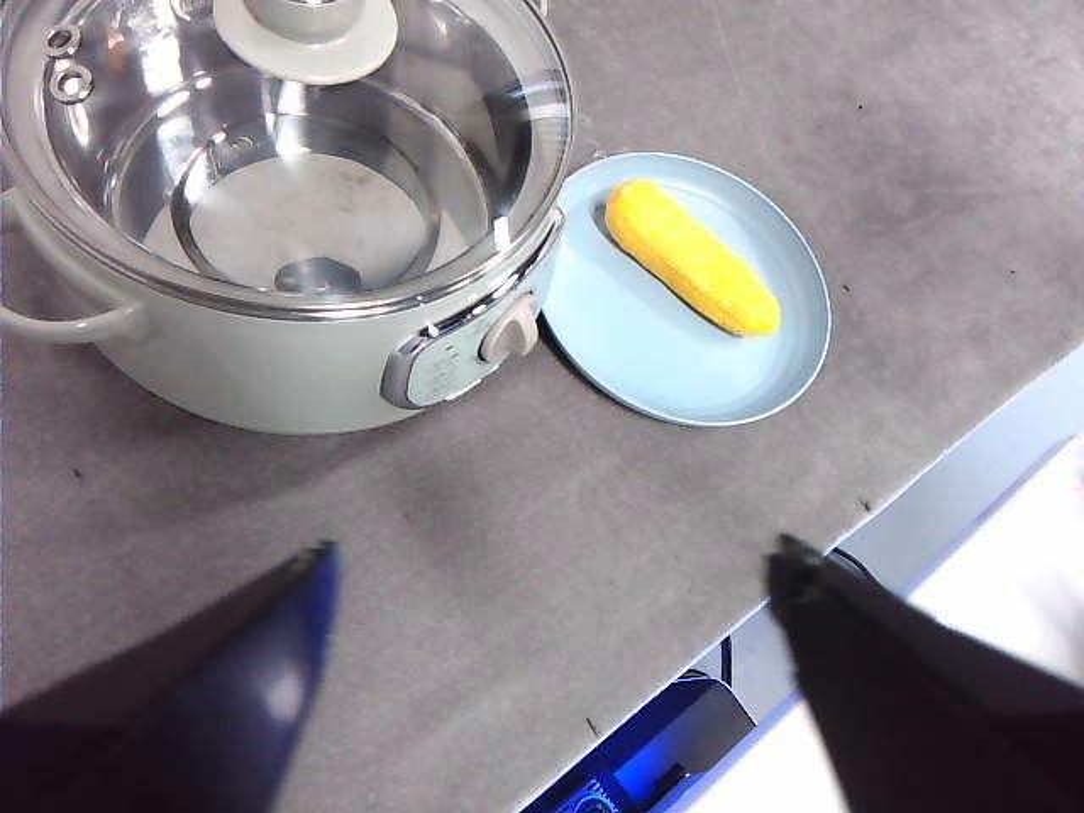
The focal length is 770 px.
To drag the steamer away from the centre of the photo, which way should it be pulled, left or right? left
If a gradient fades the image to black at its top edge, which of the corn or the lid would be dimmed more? the lid
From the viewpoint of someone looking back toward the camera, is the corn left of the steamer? yes
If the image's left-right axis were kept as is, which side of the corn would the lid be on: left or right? left
